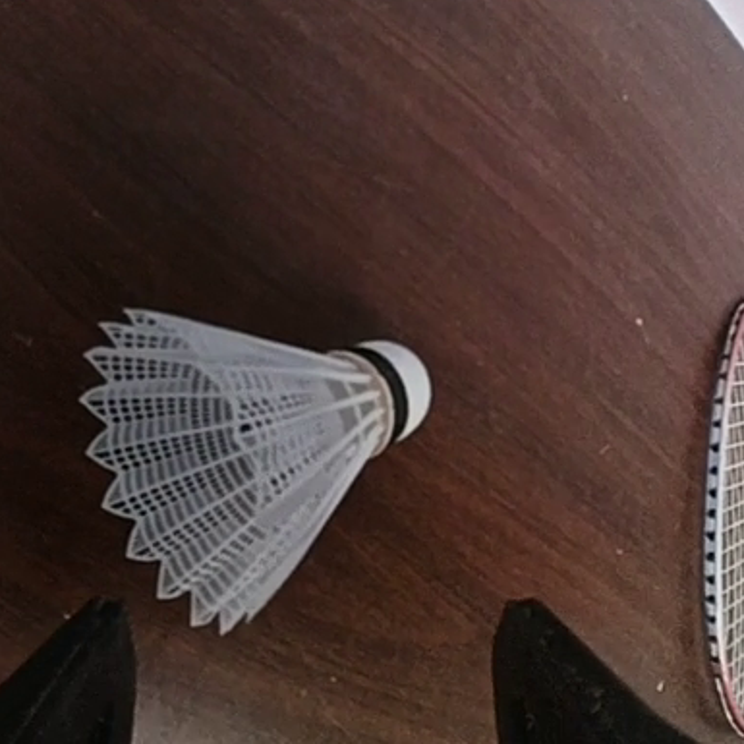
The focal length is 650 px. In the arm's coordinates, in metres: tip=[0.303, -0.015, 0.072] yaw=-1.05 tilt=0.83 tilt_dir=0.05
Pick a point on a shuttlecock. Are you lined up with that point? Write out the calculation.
Shuttlecock: pixel (211, 501)
Spot straight below the gripper: (206, 586)
Offset right in the picture ≈ 0.000 m
Offset up in the picture ≈ 0.021 m
Picture right, in the arm's axes = (cos(yaw), sin(yaw)) = (cos(-1.05), sin(-1.05)) = (0.498, -0.867)
Picture up, in the arm's axes = (-sin(yaw), cos(yaw)) = (0.867, 0.498)
Move = offset right * picture right + offset up * picture up = 0.000 * (0.498, -0.867) + 0.021 * (0.867, 0.498) = (0.018, 0.010) m
Target = tip + move = (0.303, -0.015) + (0.018, 0.010) = (0.321, -0.005) m
Distance to move = sqrt(0.018^2 + 0.010^2) = 0.021 m
Lined up (within 0.02 m)? 0.021 >= 0.02, so no
